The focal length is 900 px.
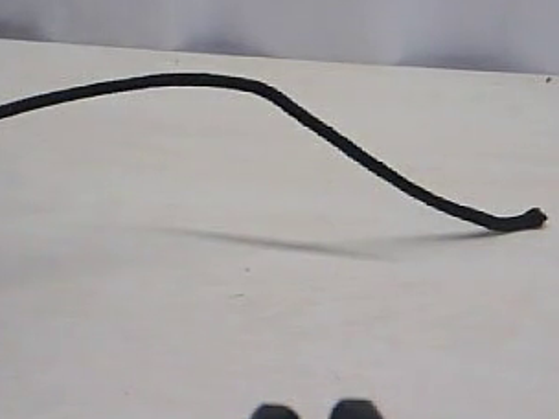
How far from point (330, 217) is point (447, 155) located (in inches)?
4.49

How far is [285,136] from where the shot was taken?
0.606 m

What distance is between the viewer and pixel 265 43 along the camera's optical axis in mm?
722

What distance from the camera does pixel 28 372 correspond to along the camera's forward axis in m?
0.400

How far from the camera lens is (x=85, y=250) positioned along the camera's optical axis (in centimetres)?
48.2

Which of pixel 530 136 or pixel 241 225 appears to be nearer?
pixel 241 225

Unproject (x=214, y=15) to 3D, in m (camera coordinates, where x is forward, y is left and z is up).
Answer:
(0.715, 0.051, 0.150)

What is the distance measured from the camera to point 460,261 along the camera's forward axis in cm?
48.6

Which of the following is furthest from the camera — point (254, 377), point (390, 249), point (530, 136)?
point (530, 136)

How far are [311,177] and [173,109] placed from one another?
5.18 inches

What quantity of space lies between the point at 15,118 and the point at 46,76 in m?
0.073

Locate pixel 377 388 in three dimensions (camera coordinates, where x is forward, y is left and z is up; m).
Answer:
(0.399, -0.044, -0.080)

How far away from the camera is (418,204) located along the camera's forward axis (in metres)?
0.535

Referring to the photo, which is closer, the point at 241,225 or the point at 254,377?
the point at 254,377

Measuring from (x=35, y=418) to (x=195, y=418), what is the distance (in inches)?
2.62

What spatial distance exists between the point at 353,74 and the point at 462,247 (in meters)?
0.243

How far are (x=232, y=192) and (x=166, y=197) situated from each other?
0.039 meters

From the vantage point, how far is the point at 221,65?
2.324 ft

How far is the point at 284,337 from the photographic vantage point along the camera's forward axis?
0.426m

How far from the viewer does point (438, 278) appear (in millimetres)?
472

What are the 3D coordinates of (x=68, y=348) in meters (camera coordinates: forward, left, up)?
(0.414, 0.097, -0.064)

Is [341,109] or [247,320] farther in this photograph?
[341,109]

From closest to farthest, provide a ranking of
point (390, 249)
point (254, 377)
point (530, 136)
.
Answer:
point (254, 377) < point (390, 249) < point (530, 136)
